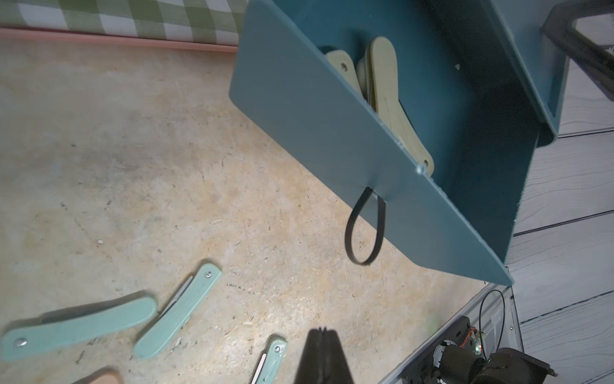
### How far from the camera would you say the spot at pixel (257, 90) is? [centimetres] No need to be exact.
I'd estimate 11 centimetres.

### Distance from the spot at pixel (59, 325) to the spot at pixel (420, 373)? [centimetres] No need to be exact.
Somewhere around 48 centimetres.

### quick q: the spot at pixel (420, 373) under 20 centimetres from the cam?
nope

